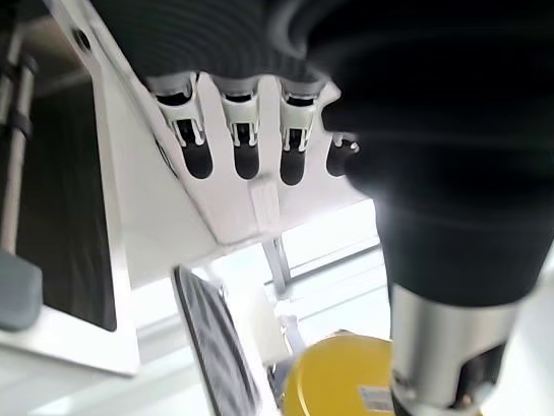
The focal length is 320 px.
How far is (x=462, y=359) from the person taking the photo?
6.5 cm

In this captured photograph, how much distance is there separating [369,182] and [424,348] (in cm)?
4.0

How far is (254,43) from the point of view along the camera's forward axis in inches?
2.84

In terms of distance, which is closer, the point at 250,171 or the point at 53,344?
the point at 53,344

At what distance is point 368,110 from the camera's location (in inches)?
2.20

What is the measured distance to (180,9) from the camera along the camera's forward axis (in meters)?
0.068

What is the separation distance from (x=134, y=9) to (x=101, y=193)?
0.787 feet

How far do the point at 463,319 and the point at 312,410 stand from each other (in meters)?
0.250

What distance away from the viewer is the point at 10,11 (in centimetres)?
30.3

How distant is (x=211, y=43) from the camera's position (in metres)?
0.075

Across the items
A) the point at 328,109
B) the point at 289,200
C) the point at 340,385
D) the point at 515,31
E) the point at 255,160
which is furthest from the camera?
the point at 289,200

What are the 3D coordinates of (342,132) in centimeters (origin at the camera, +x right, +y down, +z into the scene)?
(1.3, -1.5, 6.5)

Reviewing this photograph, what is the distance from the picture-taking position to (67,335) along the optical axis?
13.1 cm

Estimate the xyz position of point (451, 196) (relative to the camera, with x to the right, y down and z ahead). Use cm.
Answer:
(2.8, -0.2, 4.9)

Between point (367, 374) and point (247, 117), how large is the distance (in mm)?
270

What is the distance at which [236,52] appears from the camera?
7.6 centimetres

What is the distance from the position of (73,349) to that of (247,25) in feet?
0.458

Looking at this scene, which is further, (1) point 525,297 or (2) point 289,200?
(2) point 289,200

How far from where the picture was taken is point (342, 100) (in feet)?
0.203

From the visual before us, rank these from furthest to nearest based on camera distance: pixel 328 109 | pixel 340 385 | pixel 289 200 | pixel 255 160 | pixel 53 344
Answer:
pixel 289 200, pixel 340 385, pixel 255 160, pixel 53 344, pixel 328 109

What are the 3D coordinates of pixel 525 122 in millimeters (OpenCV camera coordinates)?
(34, -12, 43)

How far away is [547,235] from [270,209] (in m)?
0.860

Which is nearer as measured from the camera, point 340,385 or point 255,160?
point 255,160
